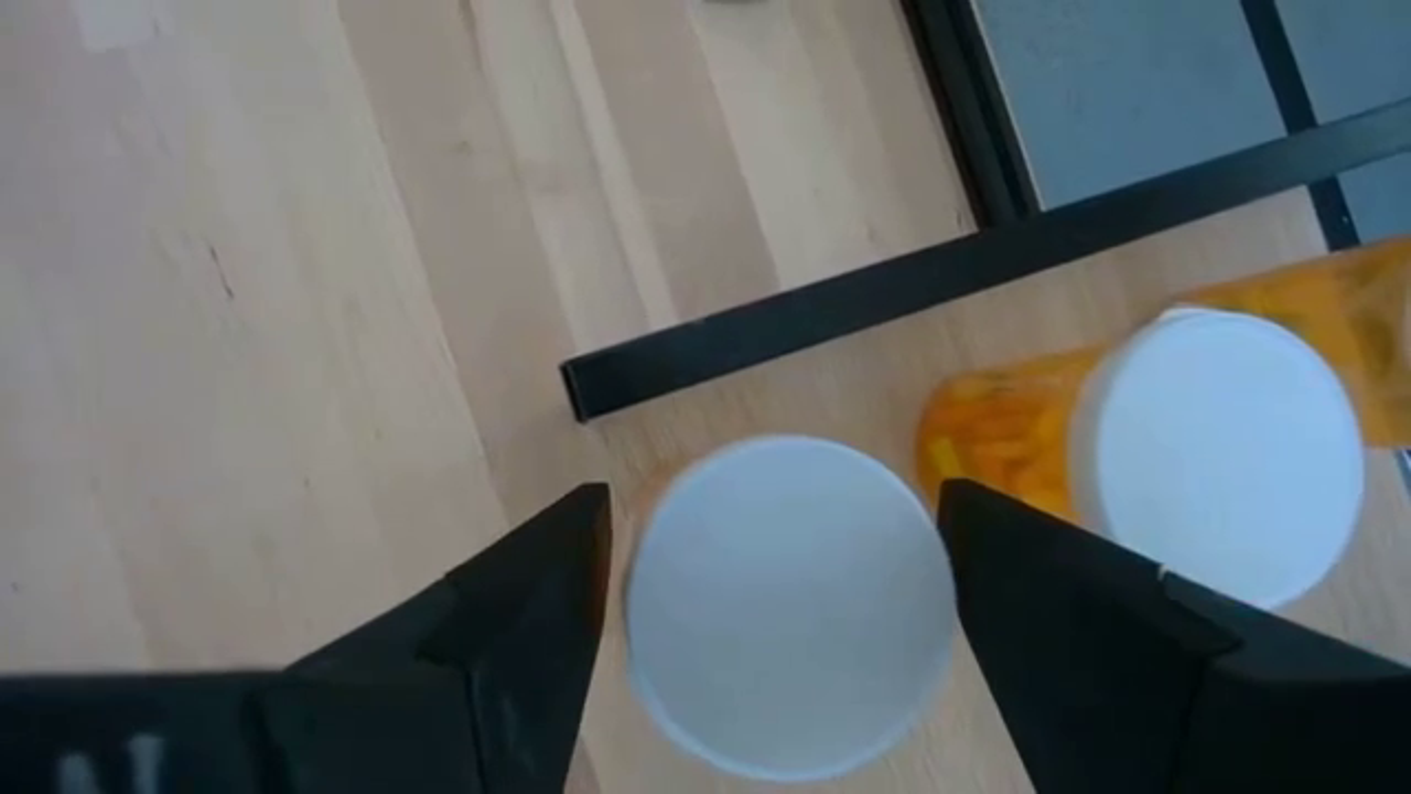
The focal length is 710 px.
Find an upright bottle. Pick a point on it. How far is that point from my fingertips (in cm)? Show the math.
Where the fingertips would meet: pixel (777, 514), depth ~ 10.9 cm
Upright bottle: pixel (792, 601), depth ~ 9.1 cm
Ahead = object depth - fingertip depth = 9.1 - 10.9 = -1.8 cm
Right of the fingertips ~ 0.0 cm
Down from the fingertips ~ 0.8 cm
Distance = sqrt(ahead**2 + right**2 + down**2) = sqrt((-1.8)**2 + 0.0**2 + 0.8**2) = 2.0 cm
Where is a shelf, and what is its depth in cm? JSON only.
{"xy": [882, 294], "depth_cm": 13.3}
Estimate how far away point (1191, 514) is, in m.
0.10
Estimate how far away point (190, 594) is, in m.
0.27
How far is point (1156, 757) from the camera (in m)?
0.06
